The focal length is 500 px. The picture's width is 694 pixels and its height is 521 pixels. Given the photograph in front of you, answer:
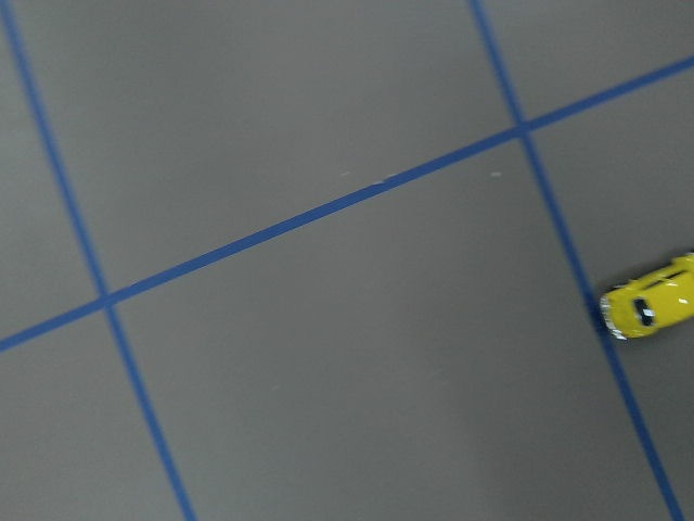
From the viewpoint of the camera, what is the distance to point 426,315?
1.463 feet

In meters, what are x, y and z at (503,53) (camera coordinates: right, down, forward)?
(0.138, -0.185, 0.444)

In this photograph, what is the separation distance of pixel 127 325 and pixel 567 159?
420mm

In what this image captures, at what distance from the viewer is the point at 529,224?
44.4 cm

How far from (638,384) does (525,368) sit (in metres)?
0.10

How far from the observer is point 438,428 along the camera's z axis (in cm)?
44.6

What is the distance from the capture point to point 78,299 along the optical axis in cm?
45.4

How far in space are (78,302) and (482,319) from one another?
36.2 cm

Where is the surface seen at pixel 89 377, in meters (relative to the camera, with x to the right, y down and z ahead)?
(-0.233, 0.104, 0.455)

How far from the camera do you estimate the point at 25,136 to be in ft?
1.50

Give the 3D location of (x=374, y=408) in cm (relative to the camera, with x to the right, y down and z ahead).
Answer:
(2.5, 13.0, 44.8)

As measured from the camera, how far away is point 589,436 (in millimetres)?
442

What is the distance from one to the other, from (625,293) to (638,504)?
0.19m

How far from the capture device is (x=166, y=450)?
1.486ft

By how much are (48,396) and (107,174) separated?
0.21 metres

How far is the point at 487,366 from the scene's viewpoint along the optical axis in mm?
445

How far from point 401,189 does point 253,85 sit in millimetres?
162

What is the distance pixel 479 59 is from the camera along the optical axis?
17.53 inches
